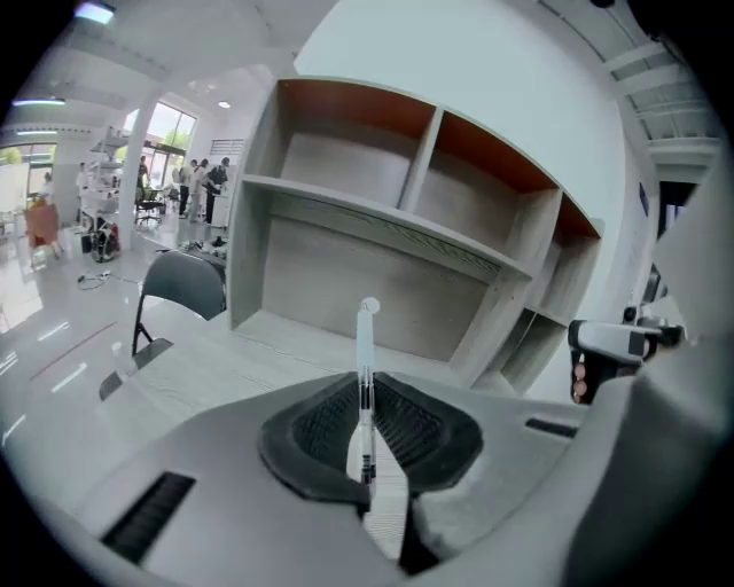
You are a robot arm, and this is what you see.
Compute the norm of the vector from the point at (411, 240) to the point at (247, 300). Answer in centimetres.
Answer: 42.7
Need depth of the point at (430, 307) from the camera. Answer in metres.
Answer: 0.442
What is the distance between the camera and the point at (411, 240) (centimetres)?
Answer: 36.9
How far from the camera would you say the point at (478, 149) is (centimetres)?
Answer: 25.5
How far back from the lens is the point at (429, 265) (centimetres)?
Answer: 40.2
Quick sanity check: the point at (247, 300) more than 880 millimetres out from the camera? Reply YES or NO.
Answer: NO
